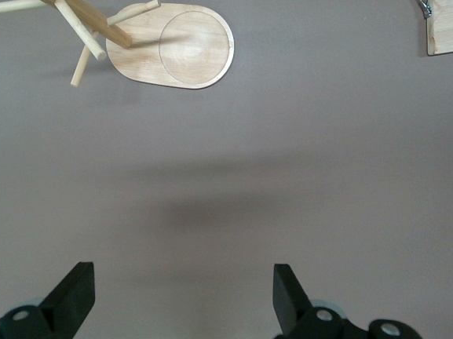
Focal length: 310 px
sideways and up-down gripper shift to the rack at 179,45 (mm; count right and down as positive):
-33, -216
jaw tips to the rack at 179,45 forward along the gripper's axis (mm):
372
